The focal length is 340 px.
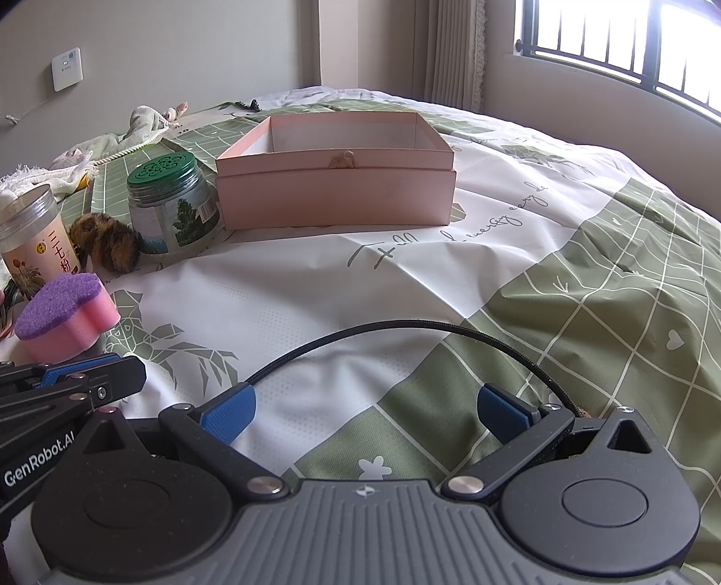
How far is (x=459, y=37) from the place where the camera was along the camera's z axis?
1338 mm

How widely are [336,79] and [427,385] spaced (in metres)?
1.666

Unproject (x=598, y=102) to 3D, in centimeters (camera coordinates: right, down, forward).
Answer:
(103.5, -85.4, 103.7)

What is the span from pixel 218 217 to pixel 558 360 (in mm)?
286

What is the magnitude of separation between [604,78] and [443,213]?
148.6cm

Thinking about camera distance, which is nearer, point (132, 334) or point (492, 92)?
point (132, 334)

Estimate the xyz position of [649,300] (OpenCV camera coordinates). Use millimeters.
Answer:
(199, 3, 171)

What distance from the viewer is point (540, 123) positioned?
4.316ft

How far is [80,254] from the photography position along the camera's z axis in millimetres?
250

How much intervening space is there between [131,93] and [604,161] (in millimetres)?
1586

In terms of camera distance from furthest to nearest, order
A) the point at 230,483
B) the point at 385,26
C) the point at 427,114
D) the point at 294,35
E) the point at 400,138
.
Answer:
the point at 385,26, the point at 294,35, the point at 427,114, the point at 400,138, the point at 230,483

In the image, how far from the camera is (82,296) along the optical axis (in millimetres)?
152

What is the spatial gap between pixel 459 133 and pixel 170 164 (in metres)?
0.466

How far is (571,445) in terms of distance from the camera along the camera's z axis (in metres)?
0.074

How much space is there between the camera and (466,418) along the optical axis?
0.144 m

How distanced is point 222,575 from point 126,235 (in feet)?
0.976

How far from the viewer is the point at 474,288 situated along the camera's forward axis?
0.666 ft

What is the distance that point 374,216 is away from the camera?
0.910 feet

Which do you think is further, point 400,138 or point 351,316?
point 400,138

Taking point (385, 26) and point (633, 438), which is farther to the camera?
point (385, 26)

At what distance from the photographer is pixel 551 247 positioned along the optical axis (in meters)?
0.239

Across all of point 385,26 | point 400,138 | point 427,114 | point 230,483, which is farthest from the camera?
point 385,26

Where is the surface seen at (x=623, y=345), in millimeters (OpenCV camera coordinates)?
(166, 31, 164)
